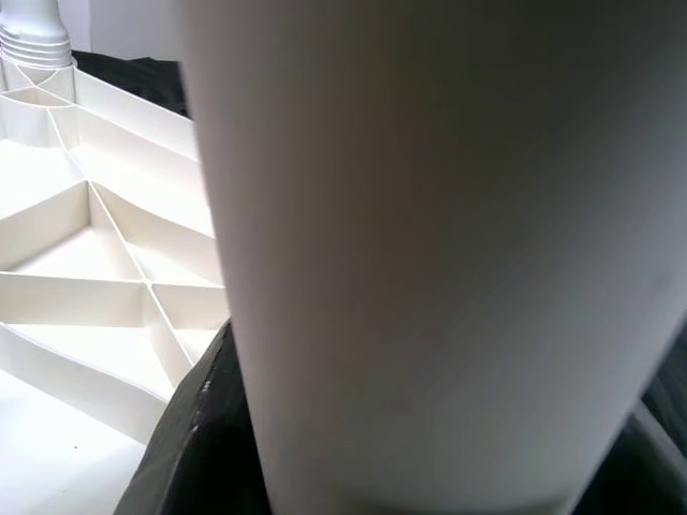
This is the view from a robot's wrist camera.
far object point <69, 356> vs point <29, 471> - point <69, 356>
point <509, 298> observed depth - 45 mm
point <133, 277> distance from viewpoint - 223 mm
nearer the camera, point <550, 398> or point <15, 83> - point <550, 398>
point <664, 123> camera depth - 38 mm
